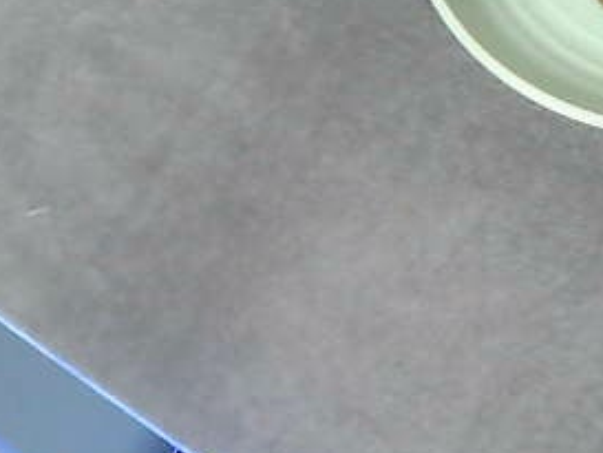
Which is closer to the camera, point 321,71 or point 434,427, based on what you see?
point 434,427

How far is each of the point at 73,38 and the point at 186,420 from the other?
6.19 inches

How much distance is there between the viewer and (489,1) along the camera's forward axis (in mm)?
330

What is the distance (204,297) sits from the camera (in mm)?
349

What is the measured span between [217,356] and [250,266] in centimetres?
3.4

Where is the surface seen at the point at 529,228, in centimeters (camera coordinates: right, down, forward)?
(7.1, 0.1, 31.4)

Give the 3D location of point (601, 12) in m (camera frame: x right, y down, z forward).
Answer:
(0.092, -0.065, 0.318)

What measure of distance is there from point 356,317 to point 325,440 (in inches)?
1.65

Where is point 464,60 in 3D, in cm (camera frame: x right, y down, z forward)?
(5.3, -5.4, 33.5)

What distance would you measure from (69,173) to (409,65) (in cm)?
13.5

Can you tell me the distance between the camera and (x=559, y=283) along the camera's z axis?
0.306 meters

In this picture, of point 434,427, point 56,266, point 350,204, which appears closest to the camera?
point 434,427

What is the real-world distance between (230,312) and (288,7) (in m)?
0.110

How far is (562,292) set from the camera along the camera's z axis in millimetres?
305

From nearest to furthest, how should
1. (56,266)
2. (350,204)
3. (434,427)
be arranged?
1. (434,427)
2. (350,204)
3. (56,266)

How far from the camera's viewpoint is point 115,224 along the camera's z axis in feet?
1.210

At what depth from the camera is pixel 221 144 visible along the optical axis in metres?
0.360

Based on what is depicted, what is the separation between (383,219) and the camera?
1.086ft

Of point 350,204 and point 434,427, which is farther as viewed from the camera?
point 350,204

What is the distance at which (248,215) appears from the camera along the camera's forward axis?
350mm

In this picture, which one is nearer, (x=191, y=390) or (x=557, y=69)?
(x=557, y=69)

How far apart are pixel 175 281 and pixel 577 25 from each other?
0.157 metres

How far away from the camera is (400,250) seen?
0.327 metres
